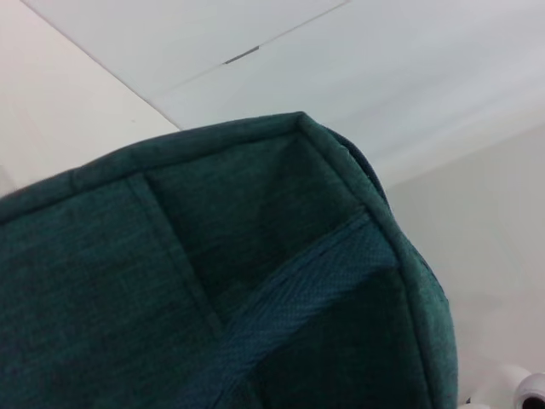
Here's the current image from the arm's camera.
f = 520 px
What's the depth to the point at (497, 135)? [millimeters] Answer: approx. 1412 millimeters
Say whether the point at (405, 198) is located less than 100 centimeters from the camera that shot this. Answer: no
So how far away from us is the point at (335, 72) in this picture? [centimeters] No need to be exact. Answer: approx. 68 centimeters
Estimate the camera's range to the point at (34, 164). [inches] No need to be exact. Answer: approx. 13 inches
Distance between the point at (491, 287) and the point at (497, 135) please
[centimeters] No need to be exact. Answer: approx. 43 centimeters
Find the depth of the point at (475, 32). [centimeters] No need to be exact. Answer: approx. 73 centimeters
